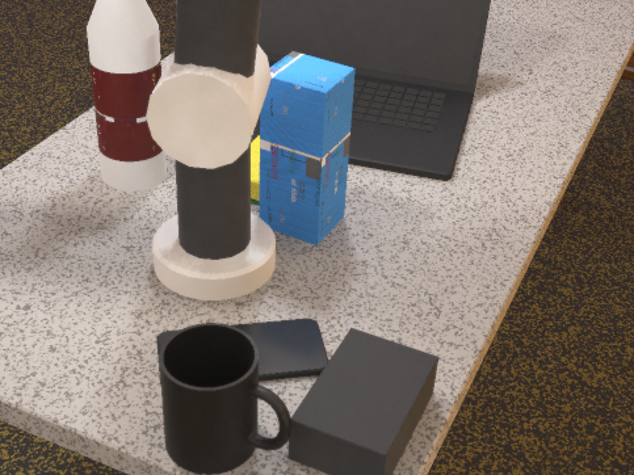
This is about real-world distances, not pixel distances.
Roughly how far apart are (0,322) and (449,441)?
3.524 feet

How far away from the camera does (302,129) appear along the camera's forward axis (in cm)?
97.2

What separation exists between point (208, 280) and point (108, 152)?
0.793 feet

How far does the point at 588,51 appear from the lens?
4.899 feet

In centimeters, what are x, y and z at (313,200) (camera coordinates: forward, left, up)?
(101.4, 0.4, 4.0)

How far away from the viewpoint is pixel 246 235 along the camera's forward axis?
96.9 cm

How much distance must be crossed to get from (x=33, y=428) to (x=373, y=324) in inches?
12.95

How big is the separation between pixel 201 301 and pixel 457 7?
603mm

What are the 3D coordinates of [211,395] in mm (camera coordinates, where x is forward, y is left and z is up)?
(732, 80, -120)

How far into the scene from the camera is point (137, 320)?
36.76 inches

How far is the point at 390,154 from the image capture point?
46.75 inches

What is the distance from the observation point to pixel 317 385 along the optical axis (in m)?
0.81

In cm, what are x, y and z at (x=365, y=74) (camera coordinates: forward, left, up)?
(136.0, -6.9, 23.2)

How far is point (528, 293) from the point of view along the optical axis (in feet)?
7.11

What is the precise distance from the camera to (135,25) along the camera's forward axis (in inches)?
39.69

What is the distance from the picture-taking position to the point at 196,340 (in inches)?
31.29

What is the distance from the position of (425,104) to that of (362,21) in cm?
15.6
